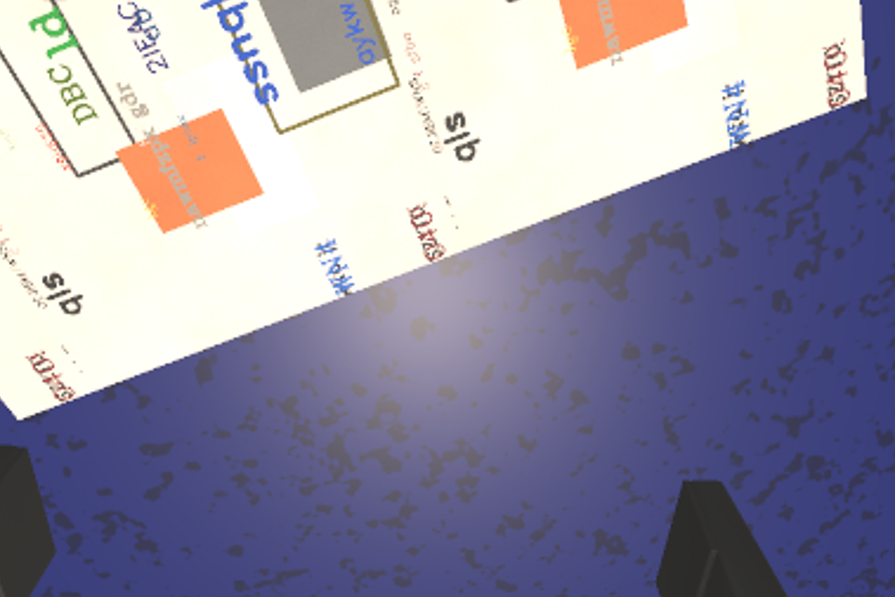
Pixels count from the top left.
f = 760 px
(1) how do i move the hand so it points straight at the sheet of paper seen at (253, 20), left/right and up/down
Solution: Left 4.0 centimeters; up 5.3 centimeters.
(2) Along the tool's pointing axis, how far past the tip is the sheet of paper seen at (253, 20)?
Solution: 13.6 centimeters.
(3) Fingertips to point (216, 324), what's the distance?
Solution: 15.1 centimeters.
(4) Is point (364, 461) inside 40 centimeters of the manipulator's finger tips?
Solution: Yes.
